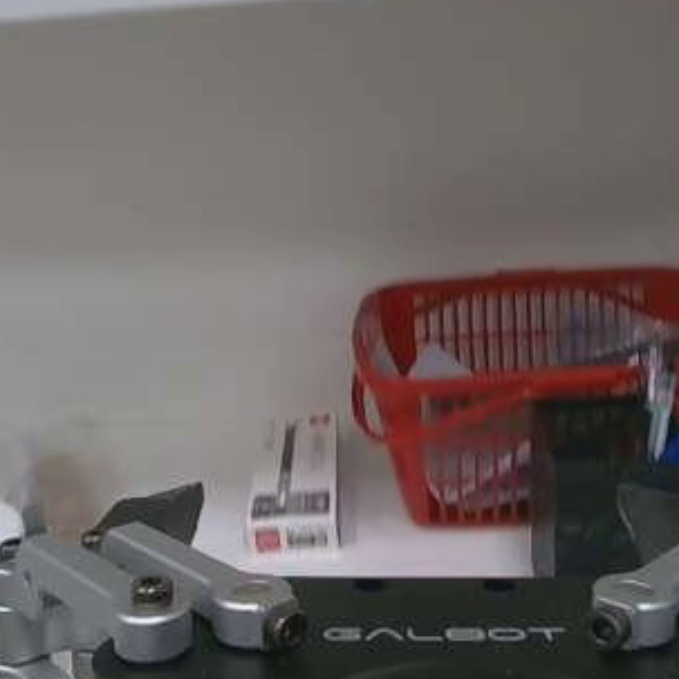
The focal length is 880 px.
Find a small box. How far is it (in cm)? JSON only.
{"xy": [294, 485], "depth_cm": 57.9}
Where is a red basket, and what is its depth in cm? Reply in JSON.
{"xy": [458, 433], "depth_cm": 51.8}
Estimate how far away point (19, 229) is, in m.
0.68
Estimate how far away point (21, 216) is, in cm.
67.2
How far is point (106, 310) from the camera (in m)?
0.70
